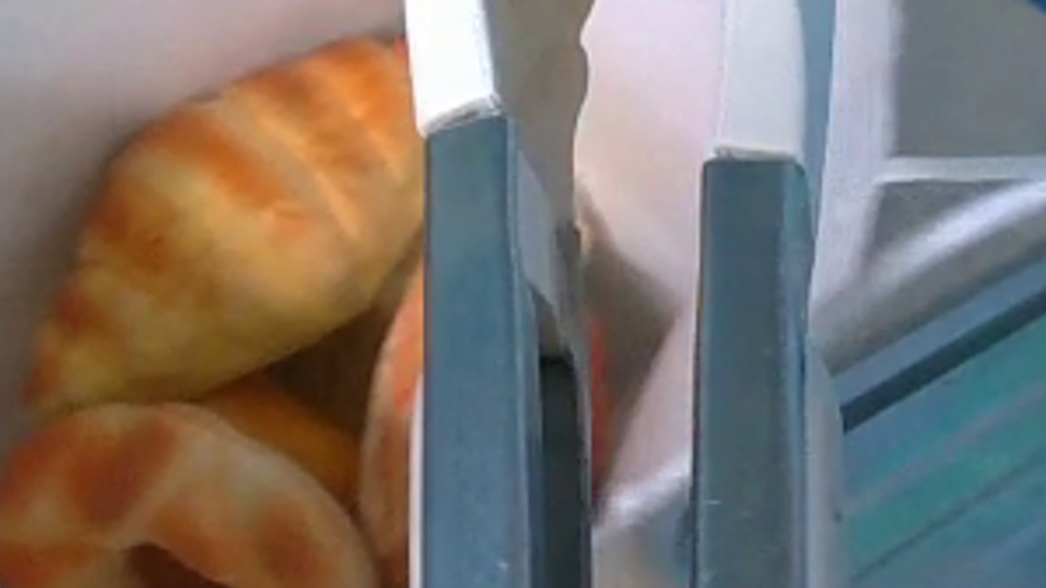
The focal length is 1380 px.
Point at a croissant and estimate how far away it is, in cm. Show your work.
Position in the image: (236, 208)
Edges: (168, 114), (277, 360)
Size in pixels = sqrt((277 - 168)^2 + (360 - 114)^2) = 269 px
True size ≈ 6.6 cm
Depth = focal length * true size / size in pixels = 1380 * 6.6 / 269 = 33.9 cm
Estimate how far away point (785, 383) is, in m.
0.085
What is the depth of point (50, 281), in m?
0.345
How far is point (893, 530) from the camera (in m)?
0.503
